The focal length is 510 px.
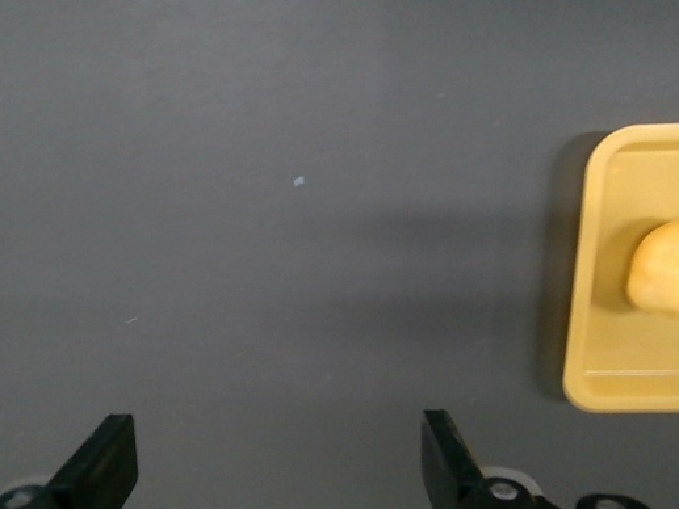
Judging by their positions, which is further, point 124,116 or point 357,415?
point 357,415

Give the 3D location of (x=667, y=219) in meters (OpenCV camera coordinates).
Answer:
(0.292, -0.031, 0.466)

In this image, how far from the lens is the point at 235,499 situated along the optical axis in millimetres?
557

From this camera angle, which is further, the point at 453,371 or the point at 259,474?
the point at 259,474

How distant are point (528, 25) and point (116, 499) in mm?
442

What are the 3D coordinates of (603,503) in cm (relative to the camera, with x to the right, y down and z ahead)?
(5.2, 4.9, 10.2)

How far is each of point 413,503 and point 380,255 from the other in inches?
11.23

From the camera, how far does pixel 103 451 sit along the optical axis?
0.408 feet

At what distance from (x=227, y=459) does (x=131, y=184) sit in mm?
307

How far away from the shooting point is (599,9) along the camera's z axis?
16.58 inches

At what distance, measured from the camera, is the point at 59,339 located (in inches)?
19.80

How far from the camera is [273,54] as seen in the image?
42.9 centimetres

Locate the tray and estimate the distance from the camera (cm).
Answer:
(637, 369), 50.8 cm

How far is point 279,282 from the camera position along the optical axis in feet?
1.596

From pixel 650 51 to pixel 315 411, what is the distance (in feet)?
1.456

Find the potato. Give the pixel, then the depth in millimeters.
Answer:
(677, 266), 432 millimeters

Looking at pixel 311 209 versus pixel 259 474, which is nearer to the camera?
pixel 311 209

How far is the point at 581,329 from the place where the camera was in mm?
476

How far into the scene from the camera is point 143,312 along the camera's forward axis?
0.495m
